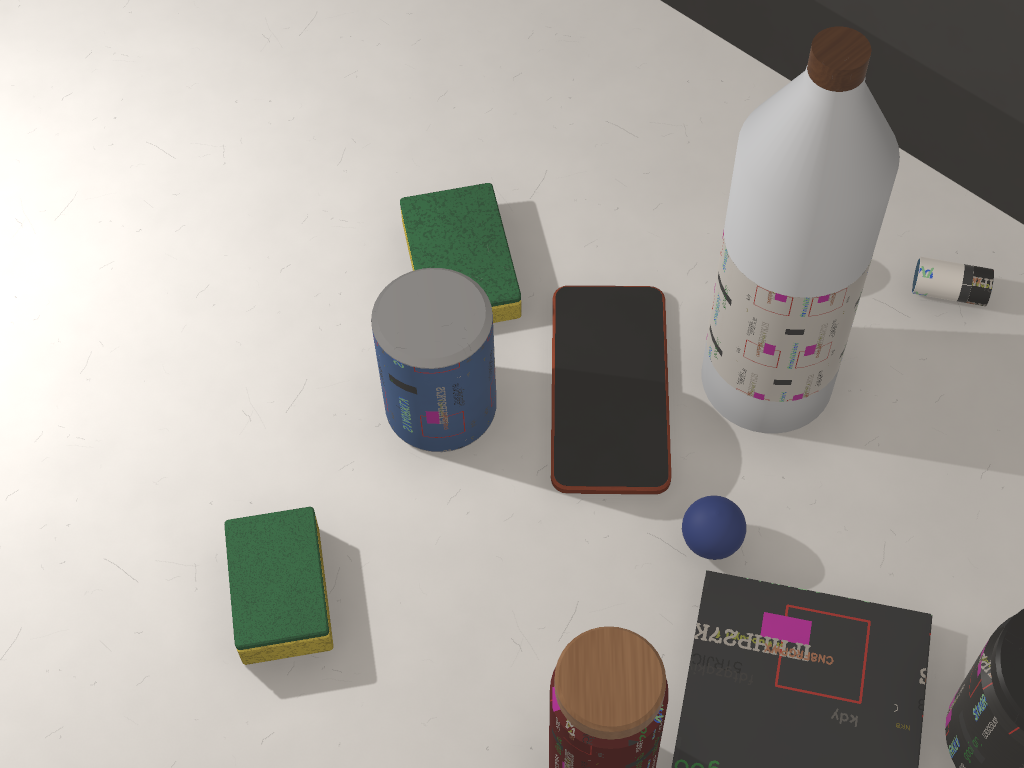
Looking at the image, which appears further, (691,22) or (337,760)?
(691,22)

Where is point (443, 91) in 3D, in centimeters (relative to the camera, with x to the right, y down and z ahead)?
(-5.2, -22.2, 120.4)

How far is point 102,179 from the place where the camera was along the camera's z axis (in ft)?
3.818

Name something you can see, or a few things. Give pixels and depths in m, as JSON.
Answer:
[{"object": "sponge", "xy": [277, 586], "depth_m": 0.956}, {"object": "phone", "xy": [610, 391], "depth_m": 1.050}]

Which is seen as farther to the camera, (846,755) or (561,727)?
(846,755)

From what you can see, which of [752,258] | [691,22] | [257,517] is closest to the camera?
[752,258]

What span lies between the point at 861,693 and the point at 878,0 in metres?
0.726

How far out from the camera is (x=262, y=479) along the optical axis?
102.9 centimetres

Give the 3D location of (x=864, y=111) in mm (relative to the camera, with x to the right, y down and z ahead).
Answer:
(183, -141, 822)

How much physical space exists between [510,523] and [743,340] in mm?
188

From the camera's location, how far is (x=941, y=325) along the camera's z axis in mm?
1084

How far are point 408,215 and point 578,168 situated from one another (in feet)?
0.455

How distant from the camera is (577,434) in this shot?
1033mm

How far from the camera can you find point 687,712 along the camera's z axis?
3.041 feet

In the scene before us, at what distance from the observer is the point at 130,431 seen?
1.049 meters

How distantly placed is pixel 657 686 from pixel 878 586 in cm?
24.4

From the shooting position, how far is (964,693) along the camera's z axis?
887mm

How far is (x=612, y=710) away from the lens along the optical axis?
0.788m
